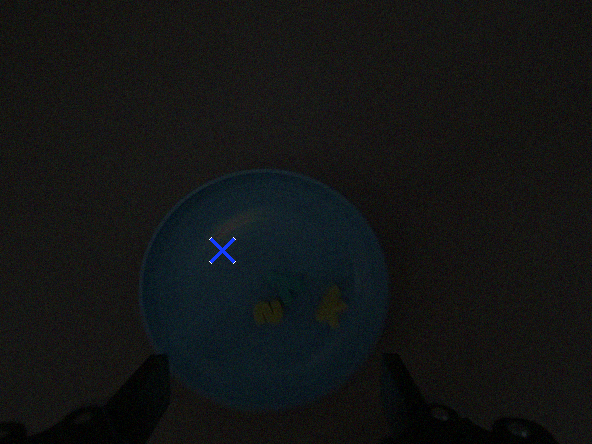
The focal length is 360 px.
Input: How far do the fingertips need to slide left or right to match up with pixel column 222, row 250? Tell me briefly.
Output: The left/right gap between the gripper fingers and pixel column 222, row 250 measures 5.3 centimeters left.
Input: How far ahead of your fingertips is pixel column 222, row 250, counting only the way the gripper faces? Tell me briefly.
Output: To be level with pixel column 222, row 250, the gripper must still advance 13.5 centimeters.
